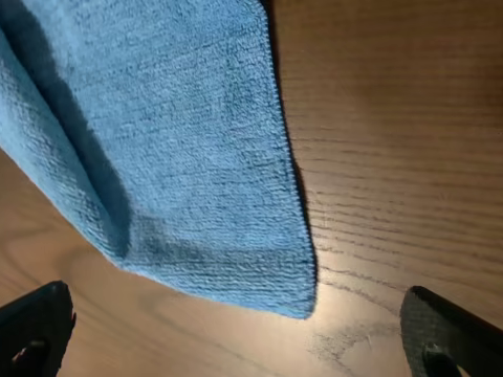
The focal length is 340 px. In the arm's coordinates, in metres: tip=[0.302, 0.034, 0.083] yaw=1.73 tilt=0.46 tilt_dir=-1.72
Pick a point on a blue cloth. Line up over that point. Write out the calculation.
Blue cloth: at (116, 89)
Where the gripper would land: (313, 206)
Offset right in the picture ≈ -0.129 m
Offset up in the picture ≈ 0.057 m
Picture right, in the arm's axes = (cos(yaw), sin(yaw)) = (cos(1.73), sin(1.73)) = (-0.159, 0.987)
Picture up, in the arm's axes = (-sin(yaw), cos(yaw)) = (-0.987, -0.159)
Move = offset right × picture right + offset up × picture up = -0.129 × (-0.159, 0.987) + 0.057 × (-0.987, -0.159) = (-0.036, -0.136) m
New position = tip + move = (0.302, 0.034) + (-0.036, -0.136) = (0.266, -0.102) m
Distance to move = √((-0.036)² + (-0.136)²) = 0.141 m
Lined up before the move (within 0.02 m)? 0.141 ≥ 0.02, so no
